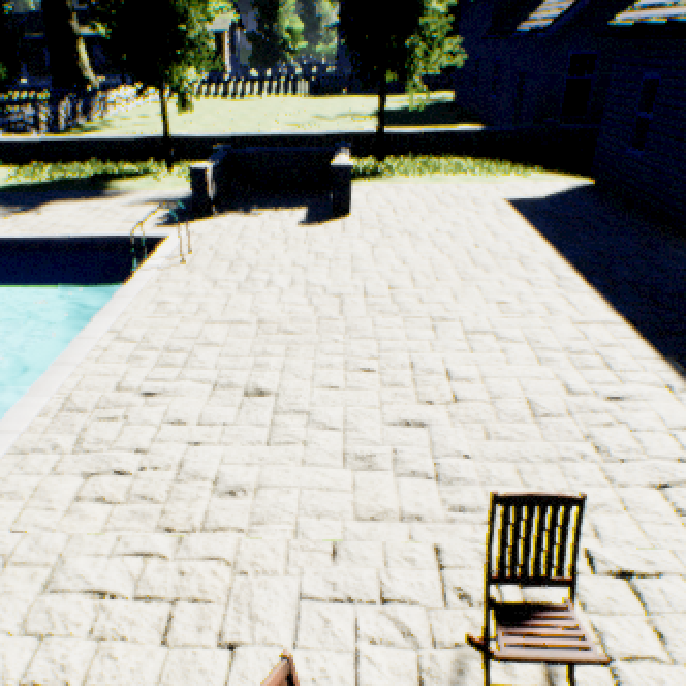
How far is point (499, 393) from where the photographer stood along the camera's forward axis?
7380 millimetres

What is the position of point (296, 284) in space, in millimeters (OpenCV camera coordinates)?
(-801, -873, 10965)

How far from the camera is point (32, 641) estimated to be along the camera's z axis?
395 centimetres

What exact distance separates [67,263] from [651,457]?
39.5ft

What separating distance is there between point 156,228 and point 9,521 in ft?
33.7

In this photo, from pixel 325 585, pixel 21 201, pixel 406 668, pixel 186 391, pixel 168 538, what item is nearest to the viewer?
pixel 406 668

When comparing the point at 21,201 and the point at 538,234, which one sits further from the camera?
the point at 21,201

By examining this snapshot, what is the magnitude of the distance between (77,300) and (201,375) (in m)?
7.92

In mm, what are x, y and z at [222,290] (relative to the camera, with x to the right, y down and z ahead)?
(-1969, -771, 10681)

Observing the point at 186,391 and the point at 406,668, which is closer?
the point at 406,668

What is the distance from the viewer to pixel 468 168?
20.9 meters

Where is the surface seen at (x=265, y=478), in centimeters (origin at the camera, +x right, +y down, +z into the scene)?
(-71, 123, 577)

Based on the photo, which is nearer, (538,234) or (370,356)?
(370,356)

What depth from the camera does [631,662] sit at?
3986mm

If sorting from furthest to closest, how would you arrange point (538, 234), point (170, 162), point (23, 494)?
point (170, 162) → point (538, 234) → point (23, 494)

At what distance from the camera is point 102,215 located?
15.7 meters

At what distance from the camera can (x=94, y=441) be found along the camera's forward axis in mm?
6319

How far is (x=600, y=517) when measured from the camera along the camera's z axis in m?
5.35

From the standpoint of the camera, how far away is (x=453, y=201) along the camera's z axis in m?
16.8

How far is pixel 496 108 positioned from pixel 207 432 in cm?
2785

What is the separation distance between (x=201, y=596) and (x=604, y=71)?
2457 cm

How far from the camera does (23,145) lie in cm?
2312

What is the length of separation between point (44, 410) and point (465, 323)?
18.2 ft
